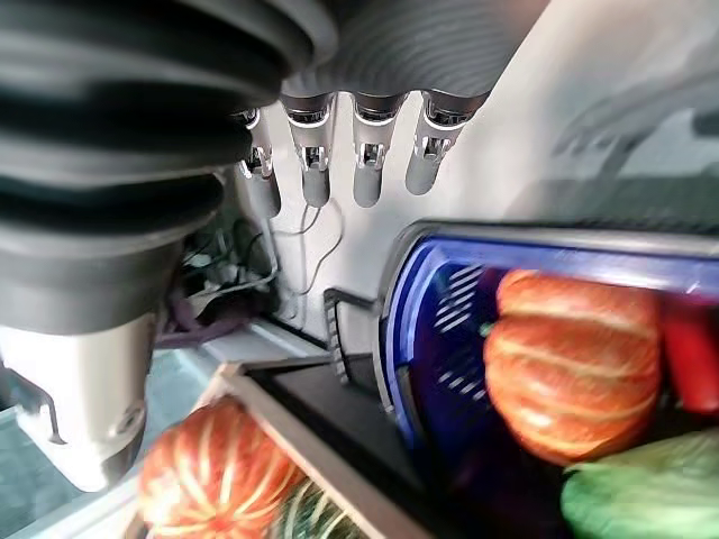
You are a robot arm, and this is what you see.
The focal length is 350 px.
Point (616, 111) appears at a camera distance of 48.2 centimetres.
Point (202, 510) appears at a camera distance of 45.7 centimetres.
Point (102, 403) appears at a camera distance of 6.3 centimetres.
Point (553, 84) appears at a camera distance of 52.5 centimetres.
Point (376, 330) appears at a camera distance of 38.7 centimetres.
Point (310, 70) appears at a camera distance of 7.6 centimetres.
